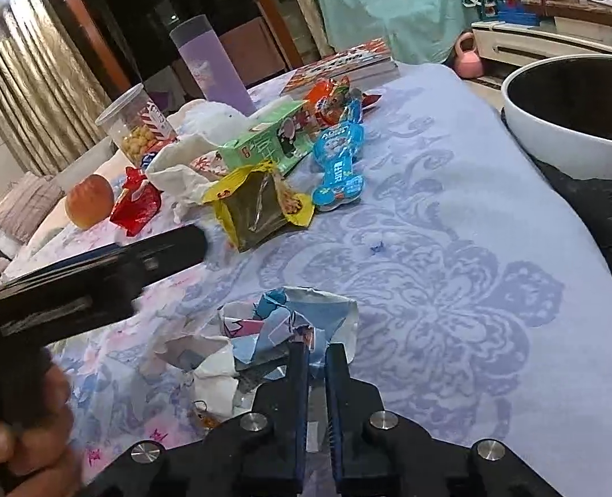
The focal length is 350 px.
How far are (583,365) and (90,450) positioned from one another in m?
0.232

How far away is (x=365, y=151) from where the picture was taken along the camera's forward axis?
9.90 inches

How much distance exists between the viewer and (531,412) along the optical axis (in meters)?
0.083

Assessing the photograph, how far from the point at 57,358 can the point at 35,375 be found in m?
0.170

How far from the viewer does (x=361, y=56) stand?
1.486ft

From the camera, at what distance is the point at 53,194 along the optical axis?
2144 mm

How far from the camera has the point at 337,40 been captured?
2.093 metres

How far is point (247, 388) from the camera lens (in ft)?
0.391

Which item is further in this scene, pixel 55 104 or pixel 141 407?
pixel 55 104

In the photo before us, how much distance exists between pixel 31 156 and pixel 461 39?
3261mm

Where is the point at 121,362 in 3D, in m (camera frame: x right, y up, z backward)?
(-0.116, -0.071, -0.191)

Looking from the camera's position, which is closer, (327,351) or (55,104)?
(327,351)

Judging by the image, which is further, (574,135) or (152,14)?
(152,14)

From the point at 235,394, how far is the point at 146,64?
13.128ft

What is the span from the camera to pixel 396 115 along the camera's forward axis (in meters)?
0.283

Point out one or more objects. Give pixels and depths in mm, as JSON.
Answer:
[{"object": "flowered tablecloth", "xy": [448, 270], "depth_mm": 139}]

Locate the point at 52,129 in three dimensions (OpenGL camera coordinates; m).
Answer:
(-2.076, 0.999, -2.204)

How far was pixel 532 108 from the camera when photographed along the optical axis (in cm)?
23.4
